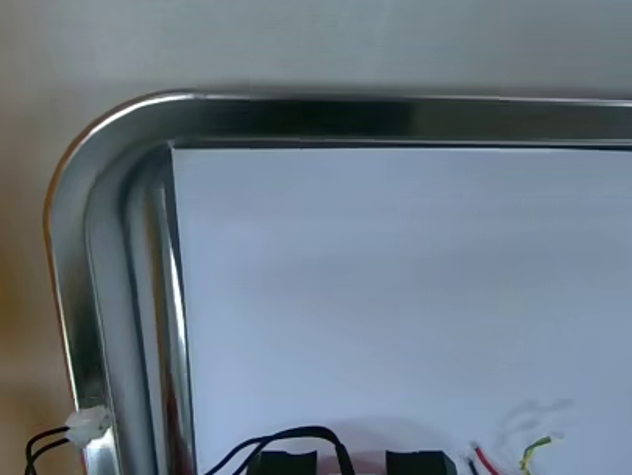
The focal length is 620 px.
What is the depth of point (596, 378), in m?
0.231
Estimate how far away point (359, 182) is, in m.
0.187
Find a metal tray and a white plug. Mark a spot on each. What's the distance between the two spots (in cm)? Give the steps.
Metal tray: at (110, 221), depth ≈ 16.3 cm
White plug: at (81, 428), depth ≈ 17.6 cm
Difference across the image ≈ 6.3 cm
Depth difference = 17.6 − 16.3 = 1.3 cm
Distance = √(difference across the image² + depth difference²) = √(6.3² + 1.3²) = 6.4 cm
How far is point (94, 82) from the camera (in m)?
0.169
